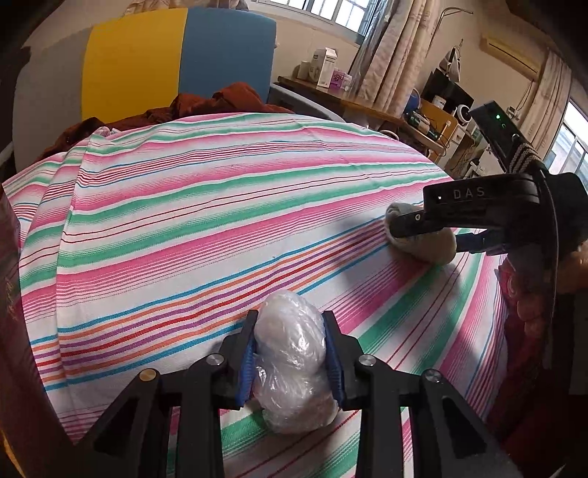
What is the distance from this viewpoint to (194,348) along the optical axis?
0.105 m

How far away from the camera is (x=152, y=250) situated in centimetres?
13.7

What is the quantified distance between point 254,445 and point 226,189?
199mm

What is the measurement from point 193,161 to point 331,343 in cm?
22.7

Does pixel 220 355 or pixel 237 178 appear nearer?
pixel 220 355

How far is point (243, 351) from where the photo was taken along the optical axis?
84 millimetres

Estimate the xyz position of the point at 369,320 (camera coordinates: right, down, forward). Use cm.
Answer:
(5.5, 4.3, 14.5)

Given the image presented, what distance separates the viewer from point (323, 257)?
0.173m

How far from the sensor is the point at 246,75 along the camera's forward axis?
0.660 meters

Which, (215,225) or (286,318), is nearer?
(286,318)

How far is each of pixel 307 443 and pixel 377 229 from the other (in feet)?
0.652

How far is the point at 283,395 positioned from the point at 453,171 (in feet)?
9.216

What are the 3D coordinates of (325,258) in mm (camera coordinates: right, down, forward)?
(28, 1, 173)

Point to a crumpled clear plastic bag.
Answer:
(290, 357)

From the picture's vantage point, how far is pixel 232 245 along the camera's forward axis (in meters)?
0.159

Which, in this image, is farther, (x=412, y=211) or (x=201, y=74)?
(x=201, y=74)

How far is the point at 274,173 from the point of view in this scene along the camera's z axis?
0.238 m

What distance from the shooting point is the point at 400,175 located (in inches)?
13.93
